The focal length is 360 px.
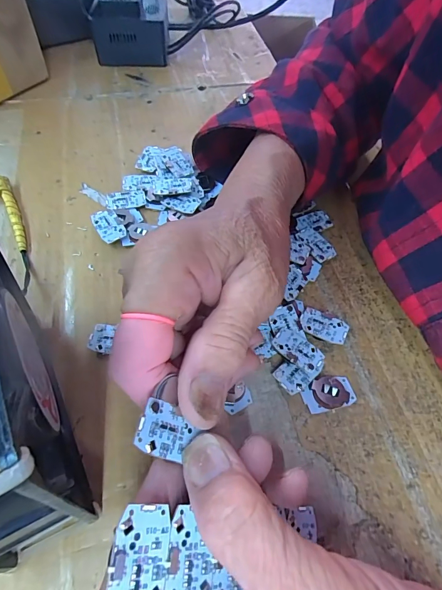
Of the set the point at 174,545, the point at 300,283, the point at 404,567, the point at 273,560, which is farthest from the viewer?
the point at 300,283

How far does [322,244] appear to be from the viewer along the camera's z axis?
261 millimetres

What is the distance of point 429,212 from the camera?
0.659 ft

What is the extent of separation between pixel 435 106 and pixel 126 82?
11.72 inches

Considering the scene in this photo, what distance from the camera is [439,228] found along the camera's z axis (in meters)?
0.199

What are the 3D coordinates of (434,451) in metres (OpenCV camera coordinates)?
(0.115, 0.084, 0.192)

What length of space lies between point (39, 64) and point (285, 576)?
440 millimetres

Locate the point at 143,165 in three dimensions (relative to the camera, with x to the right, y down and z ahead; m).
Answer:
(-0.065, -0.108, 0.298)

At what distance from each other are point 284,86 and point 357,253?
0.137 m

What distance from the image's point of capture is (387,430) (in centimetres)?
19.7

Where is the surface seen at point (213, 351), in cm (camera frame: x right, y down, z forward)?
(-0.3, 2.2, 13.5)

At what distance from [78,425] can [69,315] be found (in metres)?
0.070

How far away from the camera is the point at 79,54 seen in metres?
0.395

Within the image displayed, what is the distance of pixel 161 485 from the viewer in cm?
12.3

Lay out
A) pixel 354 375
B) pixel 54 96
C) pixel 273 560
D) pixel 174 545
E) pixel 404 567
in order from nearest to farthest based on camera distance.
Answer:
pixel 273 560 < pixel 174 545 < pixel 404 567 < pixel 354 375 < pixel 54 96

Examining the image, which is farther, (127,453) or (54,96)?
(54,96)

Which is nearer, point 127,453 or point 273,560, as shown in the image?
point 273,560

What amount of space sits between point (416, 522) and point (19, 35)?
1.535 feet

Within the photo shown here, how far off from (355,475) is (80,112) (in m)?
0.372

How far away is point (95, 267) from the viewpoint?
245mm

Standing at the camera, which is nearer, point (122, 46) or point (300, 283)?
point (300, 283)

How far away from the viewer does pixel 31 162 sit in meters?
0.299

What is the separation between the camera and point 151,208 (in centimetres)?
27.6
